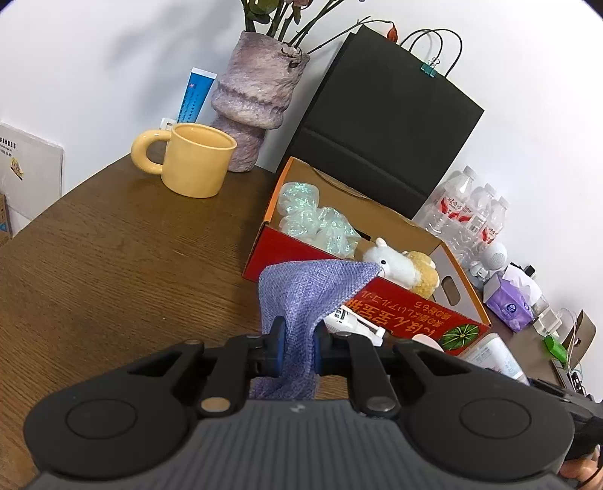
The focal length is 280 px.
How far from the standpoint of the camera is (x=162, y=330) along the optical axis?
0.20m

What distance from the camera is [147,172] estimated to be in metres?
0.34

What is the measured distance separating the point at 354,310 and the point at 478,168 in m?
0.51

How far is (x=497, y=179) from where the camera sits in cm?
55.8

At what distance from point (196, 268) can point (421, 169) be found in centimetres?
39.5

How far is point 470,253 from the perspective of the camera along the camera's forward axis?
0.62m

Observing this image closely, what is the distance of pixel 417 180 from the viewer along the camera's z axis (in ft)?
1.49

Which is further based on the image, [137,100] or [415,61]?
[137,100]

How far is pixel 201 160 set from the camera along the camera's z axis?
32.8 centimetres

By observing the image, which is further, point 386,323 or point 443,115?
point 443,115

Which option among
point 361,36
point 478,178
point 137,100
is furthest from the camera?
point 478,178

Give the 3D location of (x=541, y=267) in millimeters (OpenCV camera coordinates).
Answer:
(828, 47, 698)

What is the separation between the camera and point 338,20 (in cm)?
39.6

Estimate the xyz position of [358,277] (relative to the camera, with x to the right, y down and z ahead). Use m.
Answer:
(0.030, 0.012, 0.140)

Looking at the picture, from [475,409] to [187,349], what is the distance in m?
0.09

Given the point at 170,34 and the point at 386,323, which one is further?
the point at 170,34

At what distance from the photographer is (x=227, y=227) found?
34.8 cm

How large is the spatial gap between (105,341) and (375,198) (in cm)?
44.7

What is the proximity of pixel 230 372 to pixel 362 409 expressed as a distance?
38 millimetres

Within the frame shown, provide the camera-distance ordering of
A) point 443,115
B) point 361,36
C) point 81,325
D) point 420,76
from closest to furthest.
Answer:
point 81,325, point 361,36, point 420,76, point 443,115

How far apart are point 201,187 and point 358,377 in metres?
0.34

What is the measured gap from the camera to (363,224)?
19.52 inches

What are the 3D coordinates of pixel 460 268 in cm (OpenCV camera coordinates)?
(27.8, 2.6, 42.9)
